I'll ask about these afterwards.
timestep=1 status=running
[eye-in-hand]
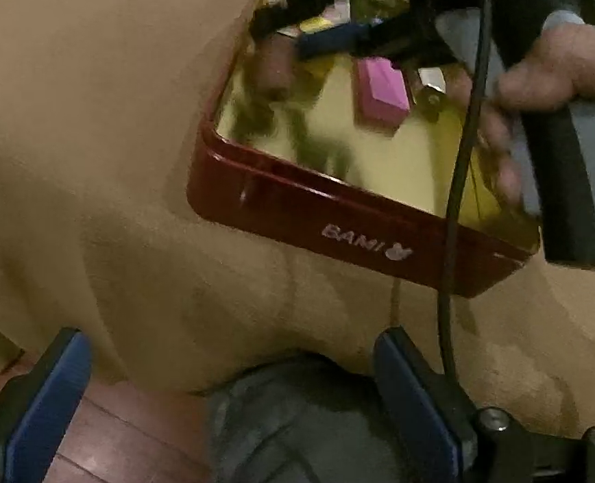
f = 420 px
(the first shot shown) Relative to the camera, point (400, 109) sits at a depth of 253 millimeters.
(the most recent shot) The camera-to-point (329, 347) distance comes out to 210 millimeters.
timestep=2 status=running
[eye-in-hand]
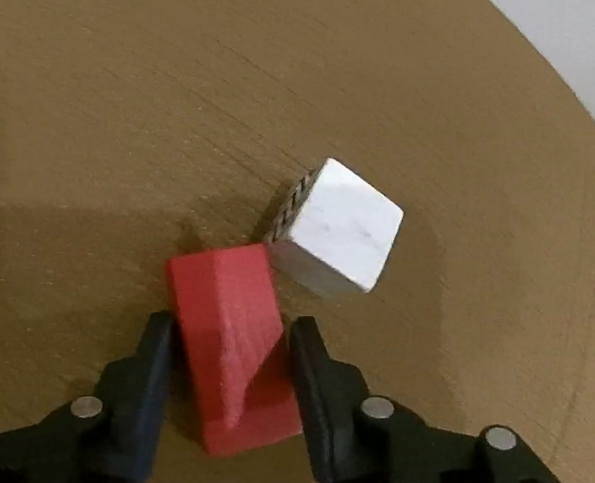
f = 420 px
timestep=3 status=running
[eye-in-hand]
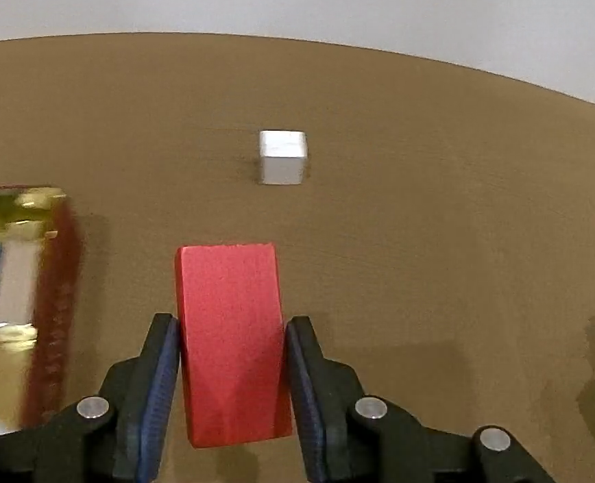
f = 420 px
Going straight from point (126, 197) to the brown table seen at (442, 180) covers 253 millimeters.
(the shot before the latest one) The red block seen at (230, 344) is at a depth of 111 millimeters.
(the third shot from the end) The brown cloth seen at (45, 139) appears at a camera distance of 201 millimeters.
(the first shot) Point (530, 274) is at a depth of 253 millimeters.
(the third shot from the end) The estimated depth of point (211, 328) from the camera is 230 millimeters.
